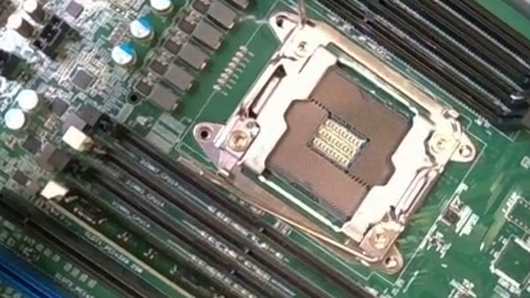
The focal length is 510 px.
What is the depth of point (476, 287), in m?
0.21
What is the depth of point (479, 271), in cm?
21.2
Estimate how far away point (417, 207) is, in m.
0.21
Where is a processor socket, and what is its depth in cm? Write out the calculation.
Location: (335, 138)
Endpoints: (250, 87), (421, 201)
Apparent span = √((421 - 250)² + (201 - 87)²) = 206 px
True span ≈ 8.4 cm
Distance = focal length × true span / apparent span = 510 × 8.4 / 206 = 20.8 cm
